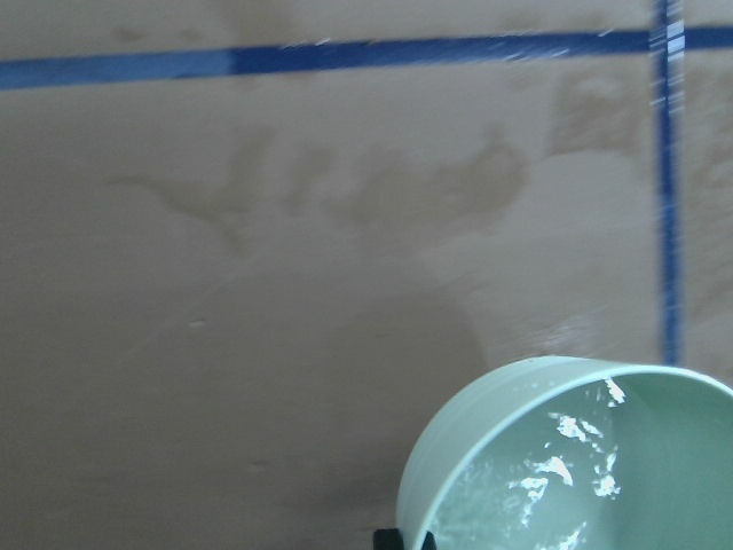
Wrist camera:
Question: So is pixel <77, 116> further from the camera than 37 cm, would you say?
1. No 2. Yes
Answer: 1

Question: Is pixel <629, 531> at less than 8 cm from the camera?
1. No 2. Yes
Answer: 1

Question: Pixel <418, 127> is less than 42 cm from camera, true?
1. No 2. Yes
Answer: 2

